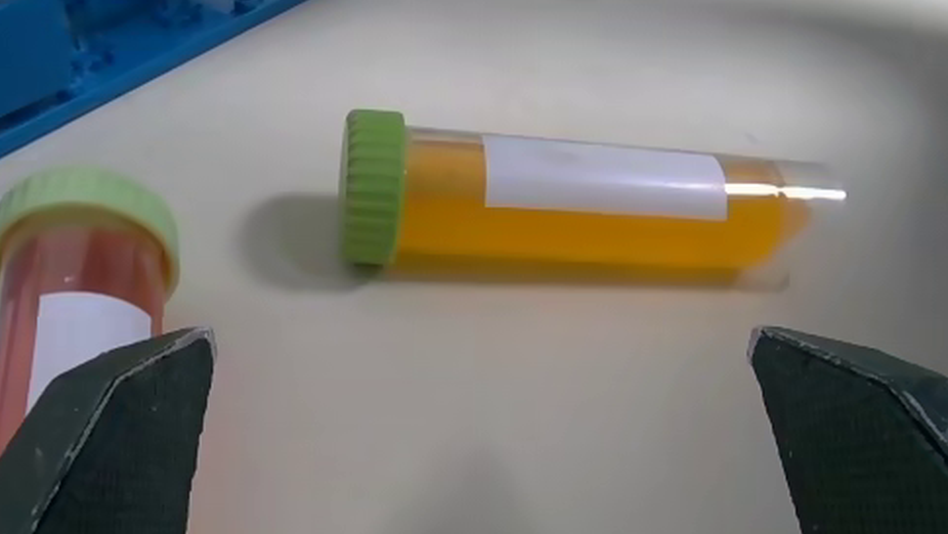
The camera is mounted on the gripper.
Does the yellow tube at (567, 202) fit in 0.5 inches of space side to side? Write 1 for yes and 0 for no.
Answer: 0
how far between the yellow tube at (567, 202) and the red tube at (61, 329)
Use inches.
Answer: 4.1 inches
